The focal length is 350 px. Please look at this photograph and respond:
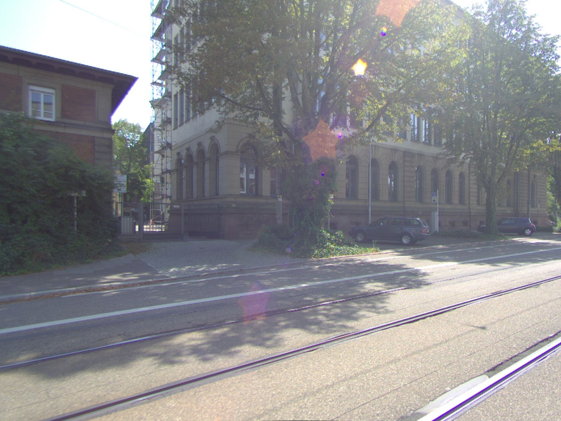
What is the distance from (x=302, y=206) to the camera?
13698 mm

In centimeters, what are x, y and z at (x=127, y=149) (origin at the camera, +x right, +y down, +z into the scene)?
(-2546, -972, 5972)

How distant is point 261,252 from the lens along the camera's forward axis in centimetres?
1310

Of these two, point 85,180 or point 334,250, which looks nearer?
point 85,180

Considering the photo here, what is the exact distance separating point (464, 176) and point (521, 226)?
23.9ft

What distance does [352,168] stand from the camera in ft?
80.4

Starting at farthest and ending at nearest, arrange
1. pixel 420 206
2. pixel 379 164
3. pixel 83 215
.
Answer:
pixel 420 206 > pixel 379 164 > pixel 83 215

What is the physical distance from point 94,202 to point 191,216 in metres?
9.93

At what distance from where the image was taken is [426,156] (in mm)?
28540

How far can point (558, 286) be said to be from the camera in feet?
22.0

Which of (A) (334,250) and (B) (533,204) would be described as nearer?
(A) (334,250)

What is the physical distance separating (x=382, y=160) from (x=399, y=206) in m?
3.82

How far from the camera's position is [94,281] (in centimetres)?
834

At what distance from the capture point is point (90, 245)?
1171 cm

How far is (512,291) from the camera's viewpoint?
6.26 meters

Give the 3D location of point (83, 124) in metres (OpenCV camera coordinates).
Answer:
(-8.44, -3.54, 15.50)

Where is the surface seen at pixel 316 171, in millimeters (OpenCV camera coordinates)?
(1443, -1495, 13536)

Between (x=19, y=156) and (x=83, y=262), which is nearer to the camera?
(x=19, y=156)

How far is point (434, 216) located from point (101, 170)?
2165 centimetres

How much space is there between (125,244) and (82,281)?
6807mm

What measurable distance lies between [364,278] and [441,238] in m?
14.0

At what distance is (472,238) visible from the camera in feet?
65.3

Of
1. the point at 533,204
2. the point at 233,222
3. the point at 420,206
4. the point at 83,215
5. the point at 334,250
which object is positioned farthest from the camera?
the point at 533,204
